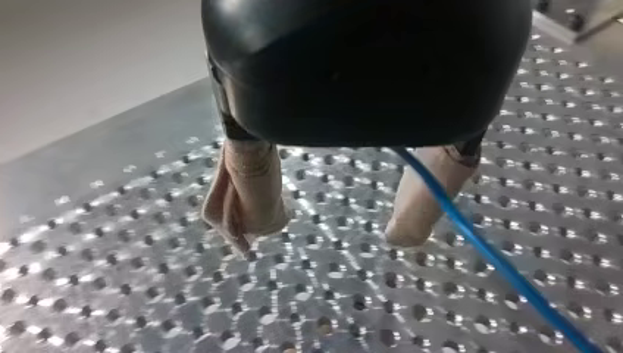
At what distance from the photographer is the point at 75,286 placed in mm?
223

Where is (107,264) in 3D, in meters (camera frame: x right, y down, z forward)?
(-0.107, 0.038, 0.229)

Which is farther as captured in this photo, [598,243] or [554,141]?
[554,141]

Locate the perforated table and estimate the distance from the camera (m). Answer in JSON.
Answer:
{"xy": [132, 293], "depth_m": 0.219}

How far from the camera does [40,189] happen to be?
10.22 inches

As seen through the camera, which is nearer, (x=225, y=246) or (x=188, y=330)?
(x=188, y=330)

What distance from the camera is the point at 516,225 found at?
0.24 meters

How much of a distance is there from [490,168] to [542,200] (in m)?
0.03

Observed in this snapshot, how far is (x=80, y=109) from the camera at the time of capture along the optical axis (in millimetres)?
298

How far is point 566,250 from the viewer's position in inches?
8.91

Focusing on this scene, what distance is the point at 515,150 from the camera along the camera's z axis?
0.872 feet

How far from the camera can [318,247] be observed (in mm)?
232

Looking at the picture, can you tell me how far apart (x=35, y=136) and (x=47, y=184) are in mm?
44

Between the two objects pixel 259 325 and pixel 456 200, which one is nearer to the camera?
pixel 259 325

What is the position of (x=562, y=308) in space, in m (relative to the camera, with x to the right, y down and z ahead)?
(0.114, 0.055, 0.208)

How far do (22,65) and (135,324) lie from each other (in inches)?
9.24

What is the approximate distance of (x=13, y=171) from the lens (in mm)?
268

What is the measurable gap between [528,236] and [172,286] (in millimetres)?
182
